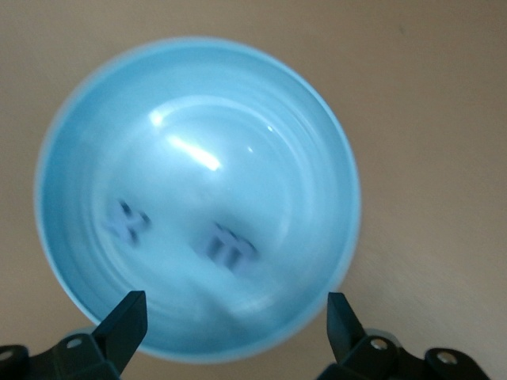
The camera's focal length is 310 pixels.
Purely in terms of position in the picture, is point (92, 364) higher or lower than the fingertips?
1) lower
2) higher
1
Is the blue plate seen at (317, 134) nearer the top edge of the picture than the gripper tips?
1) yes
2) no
1
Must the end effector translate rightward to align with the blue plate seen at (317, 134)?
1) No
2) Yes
2
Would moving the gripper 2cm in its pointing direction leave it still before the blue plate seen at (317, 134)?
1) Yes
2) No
1
